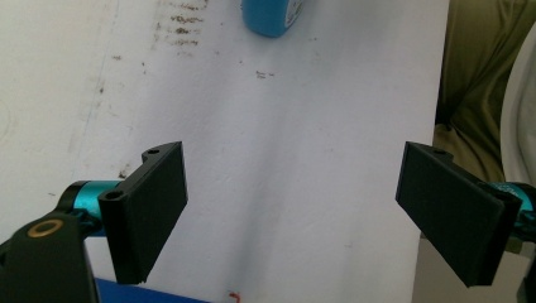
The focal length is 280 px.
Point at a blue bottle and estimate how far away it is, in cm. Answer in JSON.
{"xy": [271, 15], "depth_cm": 21.4}
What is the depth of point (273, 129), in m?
0.239
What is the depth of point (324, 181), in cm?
23.6
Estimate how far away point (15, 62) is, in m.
0.233
